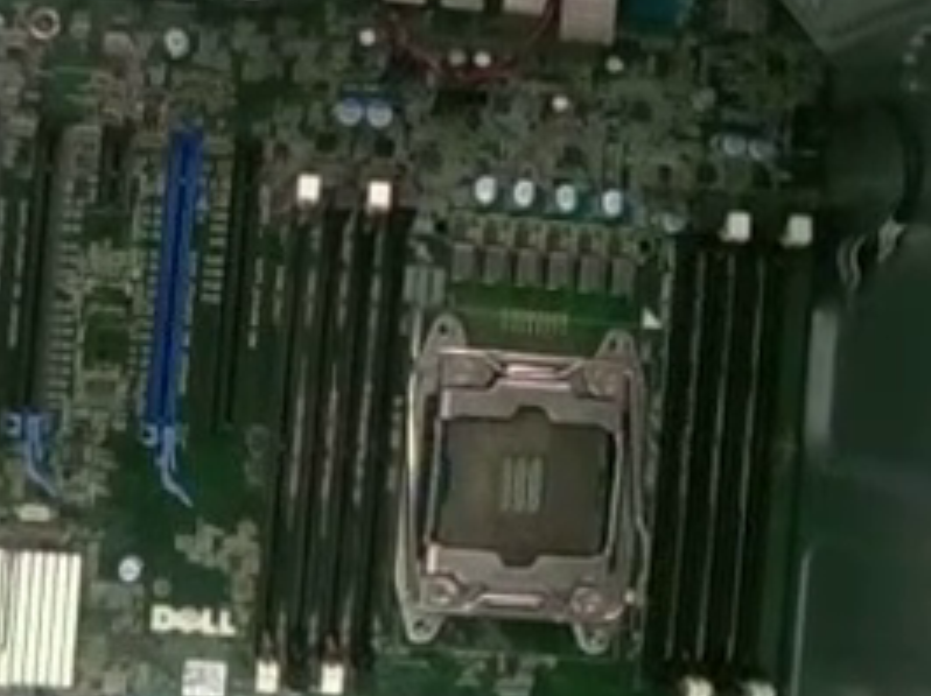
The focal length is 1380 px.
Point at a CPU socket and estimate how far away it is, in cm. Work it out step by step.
Position in the image: (523, 445)
Edge pixels: (516, 616), (532, 354)
Size in pixels = √((532 − 516)² + (616 − 354)²) = 262 px
Physical size ≈ 8.3 cm
Distance = focal length × physical size ÷ size in pixels = 1380 × 8.3 ÷ 262 = 43.7 cm
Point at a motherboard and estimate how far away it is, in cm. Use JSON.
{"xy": [306, 382], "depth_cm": 43.4}
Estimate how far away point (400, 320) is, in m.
0.44
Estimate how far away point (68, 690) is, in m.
0.43
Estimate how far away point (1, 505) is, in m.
0.43
